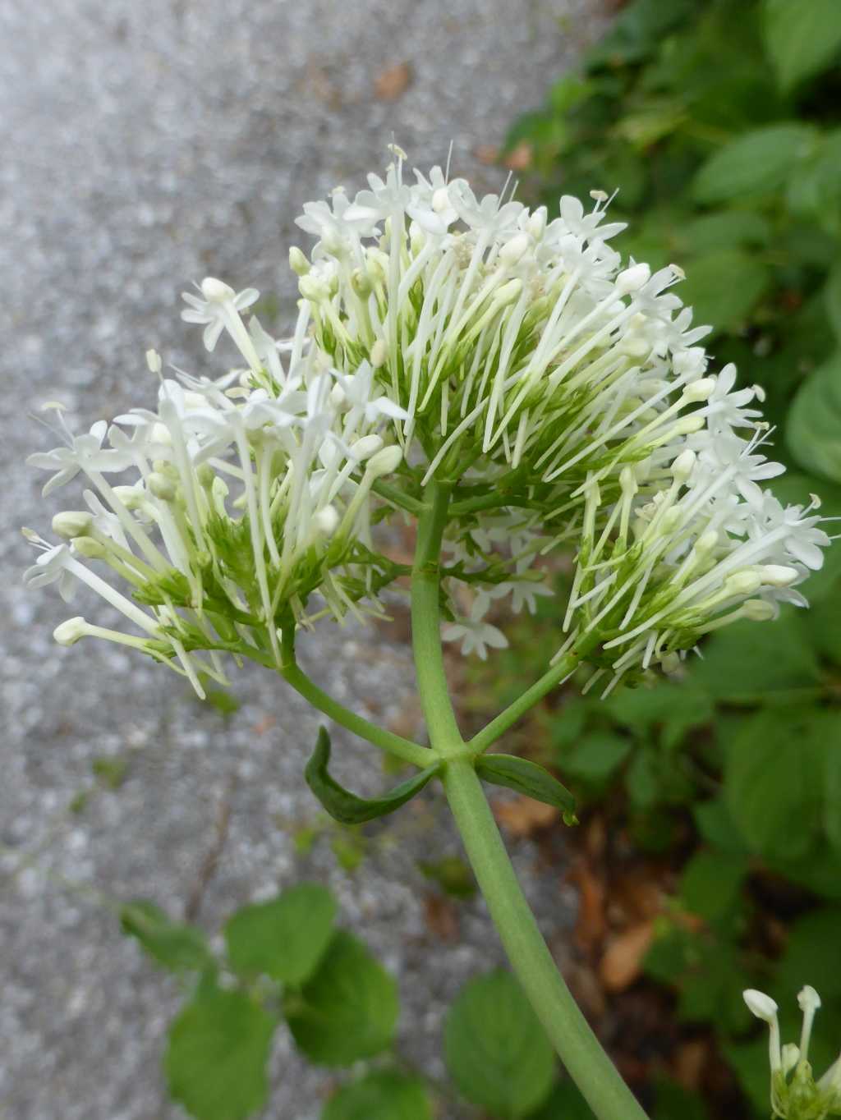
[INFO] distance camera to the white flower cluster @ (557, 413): 0.123 m
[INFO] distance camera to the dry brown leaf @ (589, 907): 0.288 m
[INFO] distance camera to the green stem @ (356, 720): 0.118 m
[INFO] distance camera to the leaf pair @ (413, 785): 0.115 m
